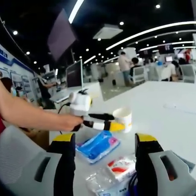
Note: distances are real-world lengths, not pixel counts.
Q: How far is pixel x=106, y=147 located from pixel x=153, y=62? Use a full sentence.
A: Pixel x=153, y=62 lies at a distance from pixel x=106, y=147 of about 11.6 ft.
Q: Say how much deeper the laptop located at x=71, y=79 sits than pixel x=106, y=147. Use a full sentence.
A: The extra depth of the laptop located at x=71, y=79 over pixel x=106, y=147 is 1.9 ft.
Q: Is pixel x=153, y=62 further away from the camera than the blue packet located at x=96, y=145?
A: yep
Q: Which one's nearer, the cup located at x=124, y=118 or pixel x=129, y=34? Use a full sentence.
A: Of the cup located at x=124, y=118 and pixel x=129, y=34, nearest the camera position is the cup located at x=124, y=118.
